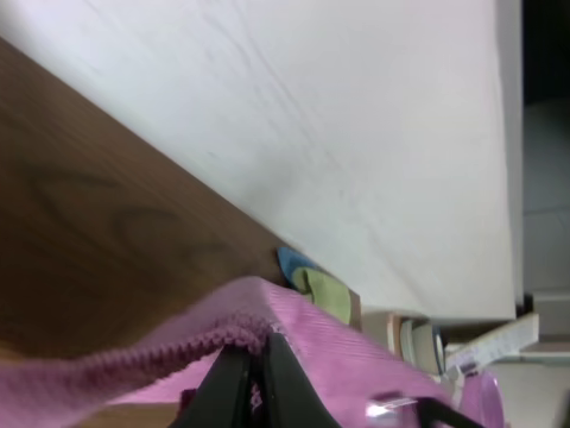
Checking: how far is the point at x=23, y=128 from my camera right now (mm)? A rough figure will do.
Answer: It's 303 millimeters away.
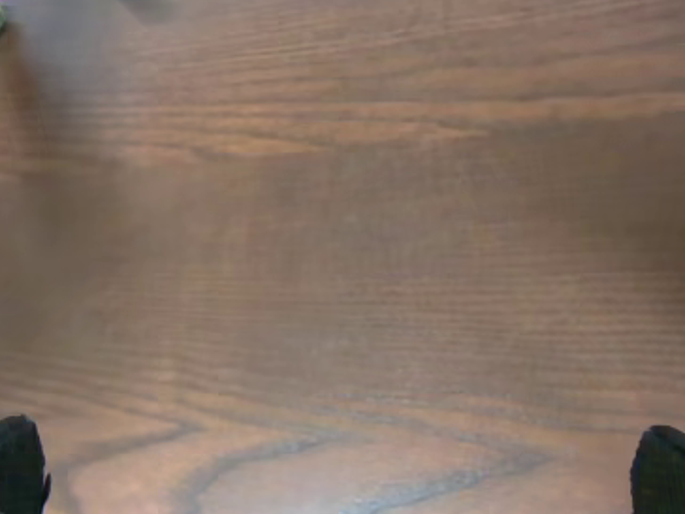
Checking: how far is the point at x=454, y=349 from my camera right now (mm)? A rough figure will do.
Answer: It's 324 millimeters away.
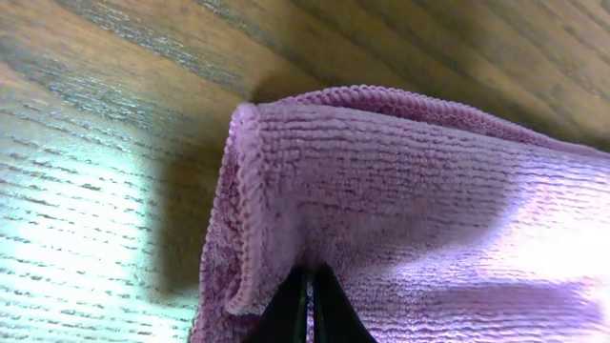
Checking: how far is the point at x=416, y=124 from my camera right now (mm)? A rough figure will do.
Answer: It's 90 millimeters away.
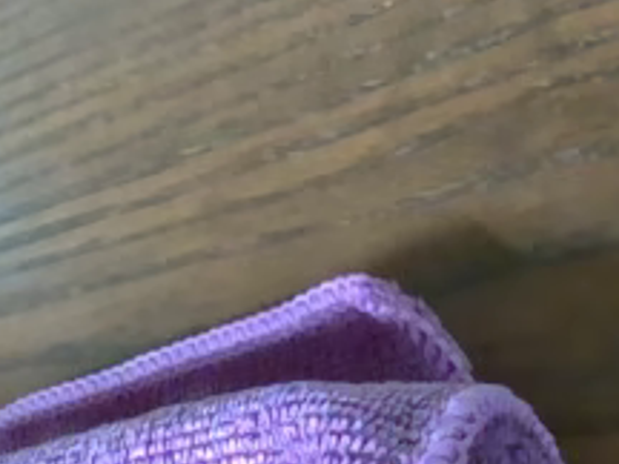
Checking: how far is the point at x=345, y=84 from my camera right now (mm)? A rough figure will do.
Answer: It's 161 millimeters away.
